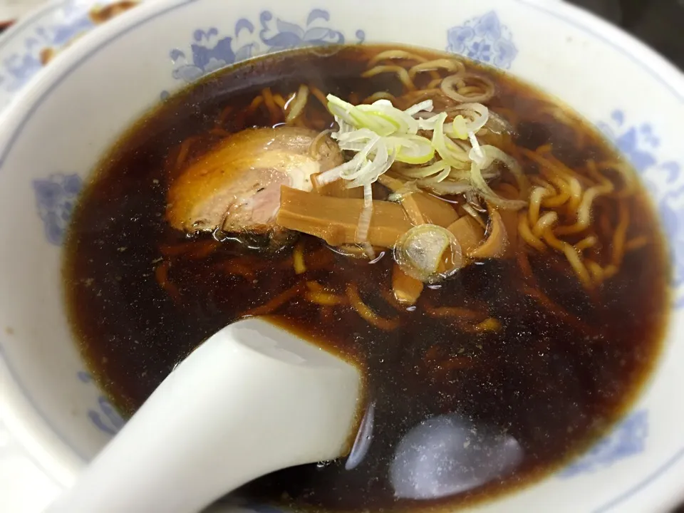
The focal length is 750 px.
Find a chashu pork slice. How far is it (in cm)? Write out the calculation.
Location: (247, 179)
Endpoints: (166, 217), (333, 140)
Apparent span = sqrt((333 - 166)^2 + (217 - 140)^2) = 184 px
Actual span ≈ 5.5 cm
Distance from the camera = focal length * actual span / apparent span = 750 * 5.5 / 184 = 22.4 cm
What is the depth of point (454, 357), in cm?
19.7
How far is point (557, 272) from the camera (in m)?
0.209
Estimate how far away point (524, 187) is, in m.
0.223
